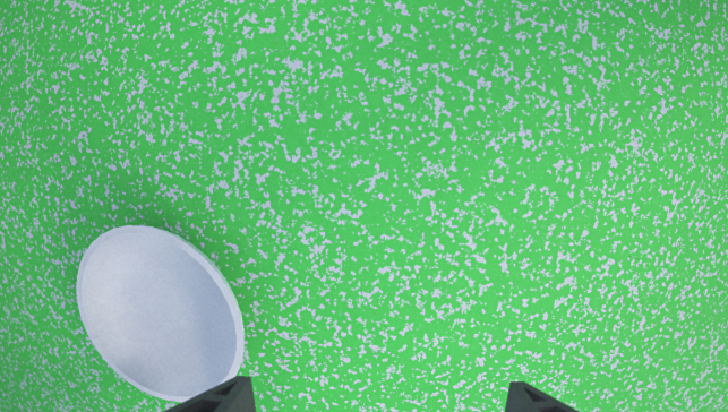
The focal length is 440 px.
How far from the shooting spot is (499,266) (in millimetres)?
165

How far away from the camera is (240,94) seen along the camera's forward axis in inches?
6.20

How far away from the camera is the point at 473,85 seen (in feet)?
0.495

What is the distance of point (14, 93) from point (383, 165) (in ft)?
0.603

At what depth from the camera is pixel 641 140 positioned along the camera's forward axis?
150mm

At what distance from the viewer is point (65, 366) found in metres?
0.197

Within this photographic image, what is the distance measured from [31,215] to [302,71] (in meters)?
0.156

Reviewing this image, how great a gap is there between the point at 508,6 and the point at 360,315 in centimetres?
13.2

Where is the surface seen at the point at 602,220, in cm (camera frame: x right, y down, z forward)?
(9.5, 0.6, 15.8)

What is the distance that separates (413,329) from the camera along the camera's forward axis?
0.174 metres

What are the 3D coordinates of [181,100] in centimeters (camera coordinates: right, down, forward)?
(-7.2, -4.1, 15.9)

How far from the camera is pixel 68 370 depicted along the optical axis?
0.647 ft

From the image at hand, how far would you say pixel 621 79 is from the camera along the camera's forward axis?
145 millimetres

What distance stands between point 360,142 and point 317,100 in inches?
0.86
